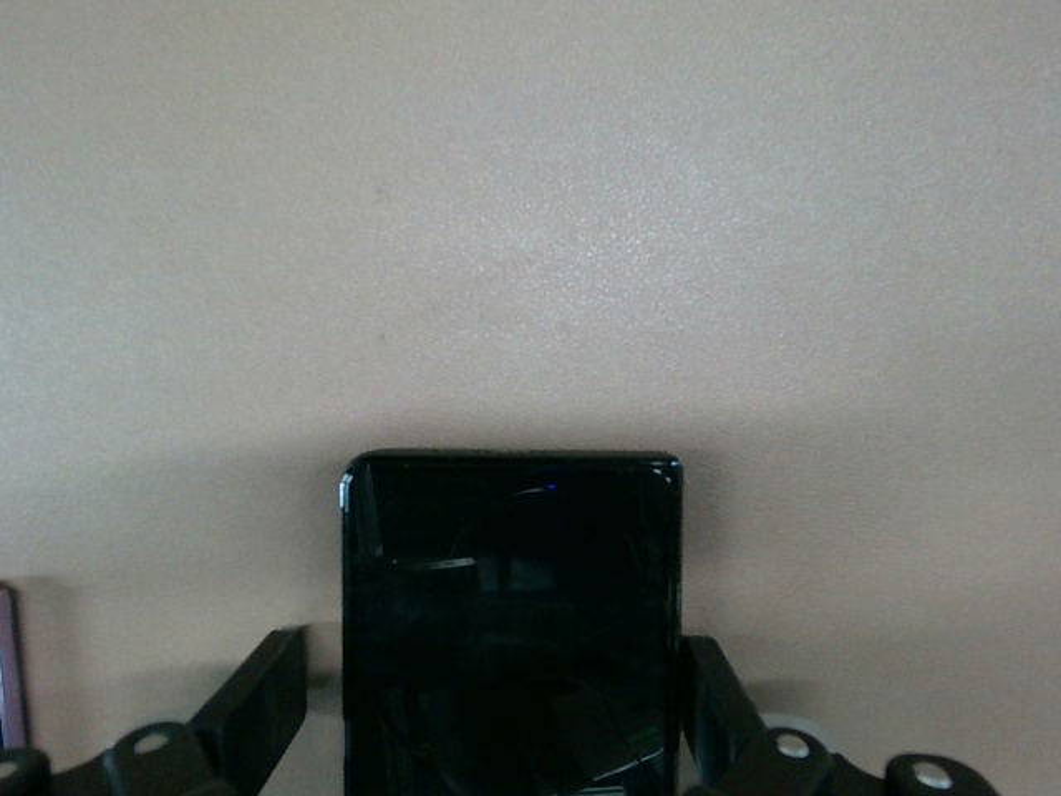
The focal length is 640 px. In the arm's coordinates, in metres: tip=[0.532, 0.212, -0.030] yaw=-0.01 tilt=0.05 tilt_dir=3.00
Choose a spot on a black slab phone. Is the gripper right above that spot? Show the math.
Black slab phone: at (516, 597)
Where the gripper would land: (495, 648)
Gap right in the image ≈ 0.009 m
Gap up in the image ≈ 0.025 m
Image right, in the arm's axes = (cos(yaw), sin(yaw)) = (cos(-0.01), sin(-0.01)) = (1.000, -0.010)
Image up, in the arm's axes = (-sin(yaw), cos(yaw)) = (0.010, 1.000)
Move = gap right × image right + gap up × image up = 0.009 × (1.000, -0.010) + 0.025 × (0.010, 1.000) = (0.009, 0.025) m
New position = tip + move = (0.532, 0.212) + (0.009, 0.025) = (0.541, 0.237) m
Length of the move = √(0.009² + 0.025²) = 0.027 m
Lined up (within 0.02 m)? 0.027 ≥ 0.02, so no
